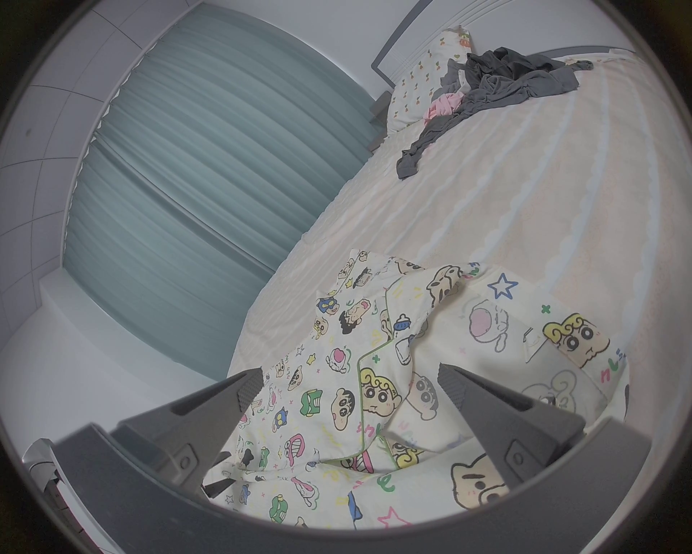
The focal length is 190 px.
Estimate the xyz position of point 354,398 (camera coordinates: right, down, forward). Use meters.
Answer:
(0.009, 0.136, 0.188)

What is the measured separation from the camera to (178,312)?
4.657ft

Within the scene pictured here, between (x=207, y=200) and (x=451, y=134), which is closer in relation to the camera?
(x=451, y=134)

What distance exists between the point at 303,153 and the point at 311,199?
377 mm

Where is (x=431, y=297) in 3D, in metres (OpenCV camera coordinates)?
(0.080, 0.019, 0.165)

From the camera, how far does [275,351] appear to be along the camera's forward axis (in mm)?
468

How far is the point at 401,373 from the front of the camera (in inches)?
6.32

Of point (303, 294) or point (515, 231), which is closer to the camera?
point (515, 231)

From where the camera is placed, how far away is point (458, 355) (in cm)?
13.3

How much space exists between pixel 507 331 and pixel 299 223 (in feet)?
4.951

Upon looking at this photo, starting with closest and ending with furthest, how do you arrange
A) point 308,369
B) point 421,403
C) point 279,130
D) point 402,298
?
point 421,403 < point 402,298 < point 308,369 < point 279,130

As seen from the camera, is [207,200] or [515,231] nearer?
[515,231]

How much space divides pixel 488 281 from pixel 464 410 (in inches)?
5.04

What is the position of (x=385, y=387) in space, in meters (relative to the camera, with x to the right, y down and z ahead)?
(0.039, 0.105, 0.162)

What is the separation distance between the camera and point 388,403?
0.494 ft

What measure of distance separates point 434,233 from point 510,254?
118mm

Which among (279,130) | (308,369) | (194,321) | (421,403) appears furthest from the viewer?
(194,321)

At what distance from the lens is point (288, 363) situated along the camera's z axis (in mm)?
360

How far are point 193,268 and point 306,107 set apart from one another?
1.621m

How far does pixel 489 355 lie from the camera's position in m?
0.114

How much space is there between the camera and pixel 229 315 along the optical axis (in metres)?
1.591

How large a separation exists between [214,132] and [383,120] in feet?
4.307

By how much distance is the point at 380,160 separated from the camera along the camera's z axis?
31.12 inches
